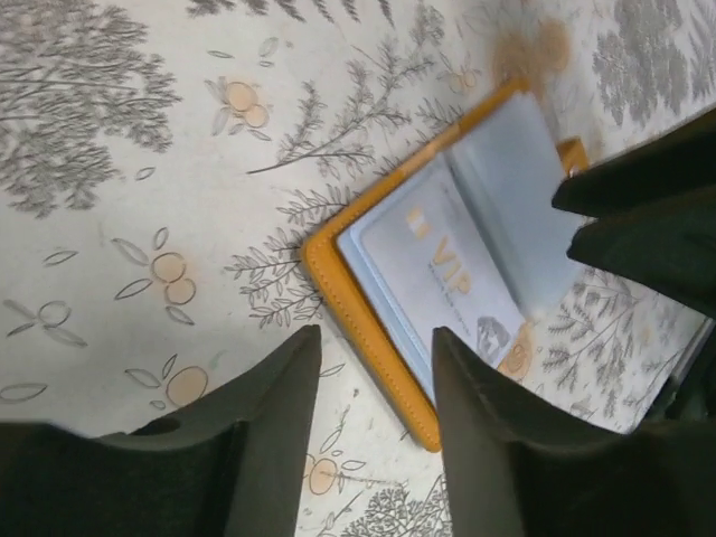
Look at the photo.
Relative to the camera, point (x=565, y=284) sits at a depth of 242 mm.
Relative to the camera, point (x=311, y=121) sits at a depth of 175 mm.
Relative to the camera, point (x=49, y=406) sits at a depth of 129 mm.
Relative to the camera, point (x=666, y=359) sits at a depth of 329 mm.
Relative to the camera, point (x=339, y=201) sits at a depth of 181 mm.
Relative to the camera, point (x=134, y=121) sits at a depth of 143 mm.
